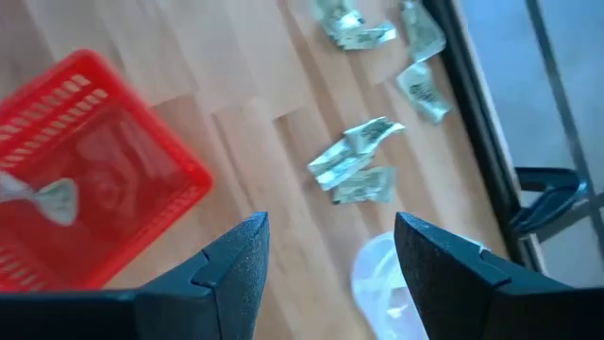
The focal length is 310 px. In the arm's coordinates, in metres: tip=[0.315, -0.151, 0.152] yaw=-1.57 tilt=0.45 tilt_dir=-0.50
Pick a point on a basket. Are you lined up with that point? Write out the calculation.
Basket: pixel (82, 133)
Going straight down, the gripper lands at: (277, 198)
Gap right in the image ≈ -0.148 m
Gap up in the image ≈ 0.050 m
Image right, in the arm's axes = (cos(yaw), sin(yaw)) = (cos(-1.57), sin(-1.57)) = (0.001, -1.000)
Image up, in the arm's axes = (-sin(yaw), cos(yaw)) = (1.000, 0.001)
Move = gap right × image right + gap up × image up = -0.148 × (0.001, -1.000) + 0.050 × (1.000, 0.001) = (0.050, 0.148) m
Target = tip + move = (0.315, -0.151) + (0.050, 0.148) = (0.365, -0.003) m
Distance to move = √(0.050² + 0.148²) = 0.156 m
Lined up (within 0.02 m)? 0.156 ≥ 0.02, so no
